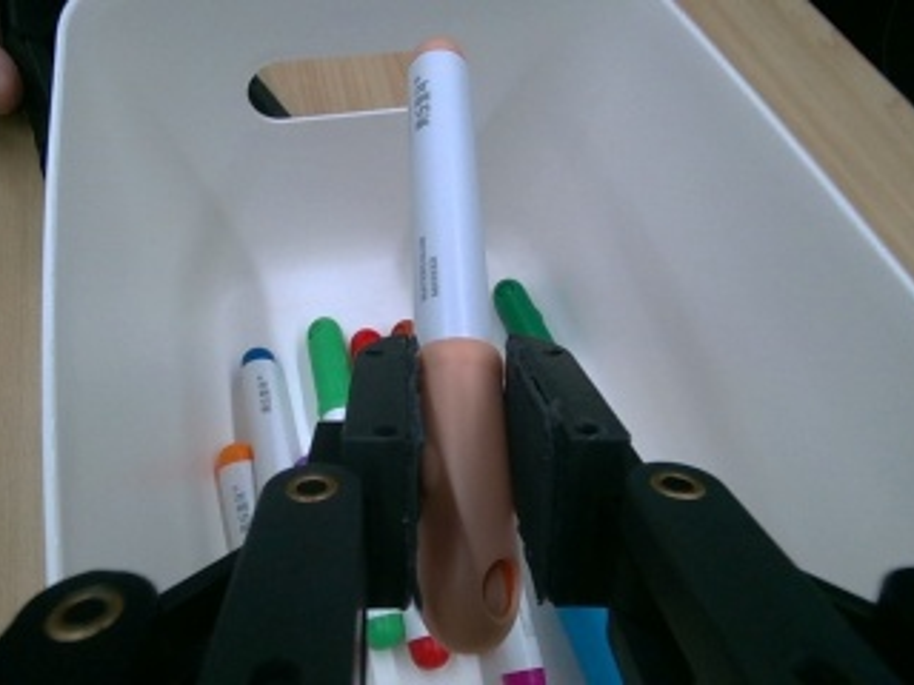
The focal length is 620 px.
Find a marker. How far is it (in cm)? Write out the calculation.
Location: (267, 415)
Endpoints: (244, 423), (292, 411)
Size in pixels = sqrt((292 - 244)**2 + (423 - 411)**2) = 49 px
Actual size ~ 1.9 cm
Depth = focal length * actual size / size in pixels = 620 * 1.9 / 49 = 24.0 cm
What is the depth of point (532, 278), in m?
0.30
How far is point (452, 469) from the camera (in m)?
0.09
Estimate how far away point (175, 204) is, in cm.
22.7
